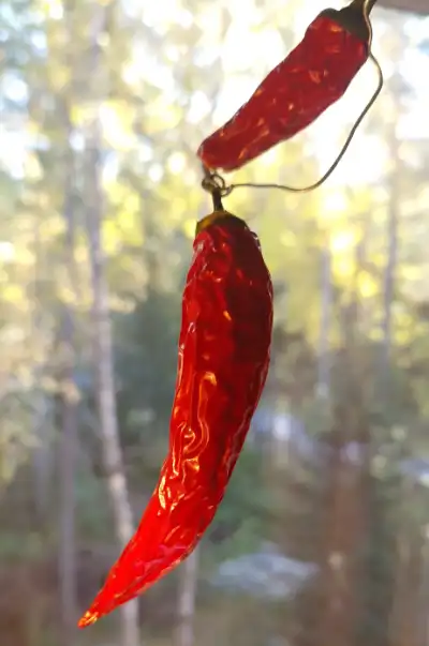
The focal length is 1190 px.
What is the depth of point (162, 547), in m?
0.254
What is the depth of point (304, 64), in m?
0.239
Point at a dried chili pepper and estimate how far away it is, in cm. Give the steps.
Location: (202, 403)
Edges: (92, 621), (247, 226)
Size in the image = sqrt((247 - 92)^2 + (621 - 226)^2) = 424 px
Real size ≈ 9.0 cm
Depth = focal length * real size / size in the image = 1190 * 9.0 / 424 = 25.3 cm
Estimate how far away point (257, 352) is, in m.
0.250
